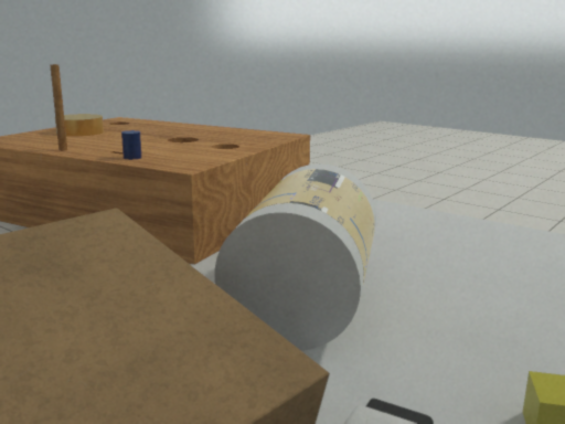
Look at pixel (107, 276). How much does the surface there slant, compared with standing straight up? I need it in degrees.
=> 77°
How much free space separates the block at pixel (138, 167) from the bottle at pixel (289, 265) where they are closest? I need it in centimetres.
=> 4.0 centimeters
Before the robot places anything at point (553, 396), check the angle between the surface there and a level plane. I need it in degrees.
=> 0°
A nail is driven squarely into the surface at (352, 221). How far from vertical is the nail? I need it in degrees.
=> 50°
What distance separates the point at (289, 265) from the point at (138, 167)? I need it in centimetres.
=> 15.8 centimeters
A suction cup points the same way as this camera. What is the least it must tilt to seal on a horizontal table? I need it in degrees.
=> 73°
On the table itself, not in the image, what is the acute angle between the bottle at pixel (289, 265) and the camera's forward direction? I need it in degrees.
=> 12°
